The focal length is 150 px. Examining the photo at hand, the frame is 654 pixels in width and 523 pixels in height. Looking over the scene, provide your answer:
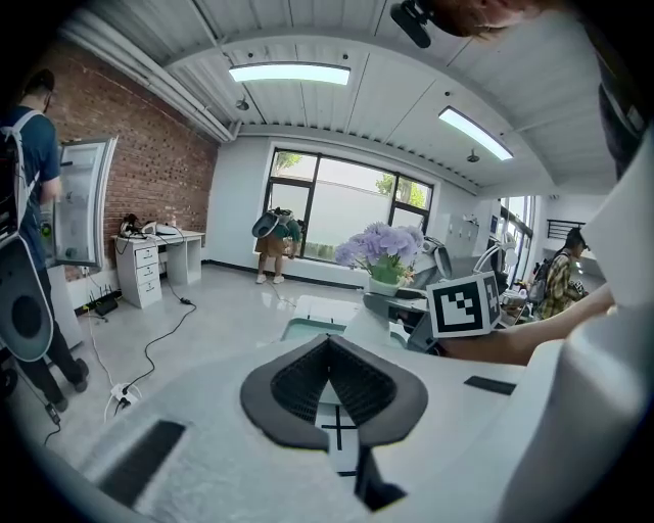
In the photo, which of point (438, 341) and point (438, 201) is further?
point (438, 201)

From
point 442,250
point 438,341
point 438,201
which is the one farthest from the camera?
point 438,201

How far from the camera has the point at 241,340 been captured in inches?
47.74

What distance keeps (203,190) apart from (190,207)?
45.4 cm

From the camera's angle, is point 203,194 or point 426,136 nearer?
point 426,136

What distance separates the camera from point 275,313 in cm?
177.1

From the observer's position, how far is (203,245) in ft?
8.59

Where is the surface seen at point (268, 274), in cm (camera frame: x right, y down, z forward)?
(-110.4, 28.5, 279.6)

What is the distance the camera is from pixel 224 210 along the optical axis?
2609 millimetres

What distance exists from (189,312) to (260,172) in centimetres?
252.9

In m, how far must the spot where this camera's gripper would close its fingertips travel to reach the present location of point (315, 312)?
0.43

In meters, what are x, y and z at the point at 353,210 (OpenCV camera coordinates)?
(0.522, -0.968, 2.995)

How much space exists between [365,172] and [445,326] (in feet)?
11.03

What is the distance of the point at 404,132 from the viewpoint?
1.91 metres

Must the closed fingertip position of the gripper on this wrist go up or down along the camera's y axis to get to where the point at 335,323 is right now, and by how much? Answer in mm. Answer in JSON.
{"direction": "down", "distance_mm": 152}

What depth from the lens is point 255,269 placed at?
2.86m

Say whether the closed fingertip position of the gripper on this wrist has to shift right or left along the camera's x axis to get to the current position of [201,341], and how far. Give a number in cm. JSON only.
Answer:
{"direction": "left", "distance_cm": 109.5}

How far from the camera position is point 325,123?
211.6 centimetres

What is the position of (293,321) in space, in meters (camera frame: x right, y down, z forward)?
(-0.095, 0.179, 0.421)

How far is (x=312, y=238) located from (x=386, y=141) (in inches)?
91.76

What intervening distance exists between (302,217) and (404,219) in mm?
2140

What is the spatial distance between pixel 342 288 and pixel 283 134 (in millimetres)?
3134

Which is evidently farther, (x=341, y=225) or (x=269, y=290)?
(x=341, y=225)

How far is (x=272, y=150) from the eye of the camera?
2.55 meters

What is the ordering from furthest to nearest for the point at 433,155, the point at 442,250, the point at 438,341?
the point at 433,155, the point at 442,250, the point at 438,341

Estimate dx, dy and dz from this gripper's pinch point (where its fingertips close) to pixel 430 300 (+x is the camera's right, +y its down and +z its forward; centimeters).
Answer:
(11.4, -0.4, 4.9)

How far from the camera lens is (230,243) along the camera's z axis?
8.982 feet
